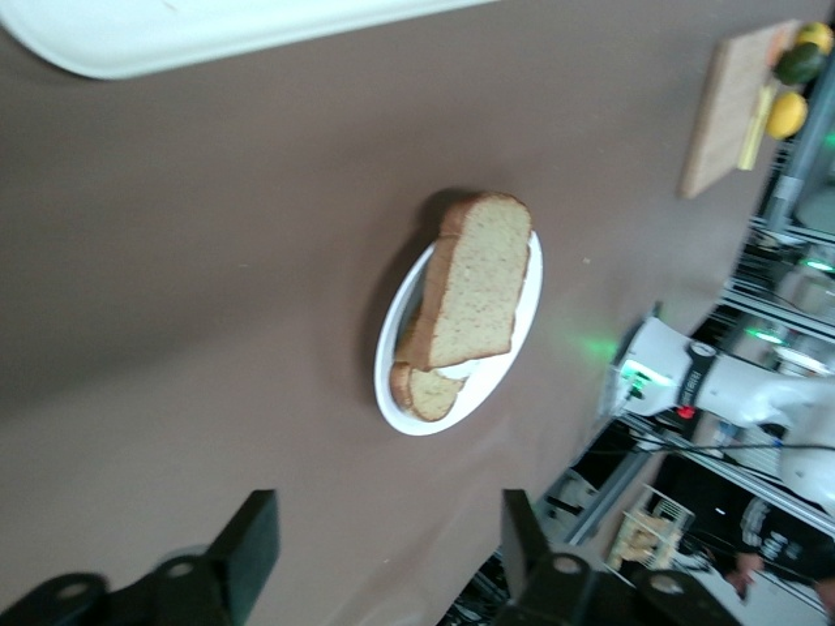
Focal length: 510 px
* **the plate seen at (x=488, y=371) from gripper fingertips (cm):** 38.0
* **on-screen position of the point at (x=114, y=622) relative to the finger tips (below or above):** below
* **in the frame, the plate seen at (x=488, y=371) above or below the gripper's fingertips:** above
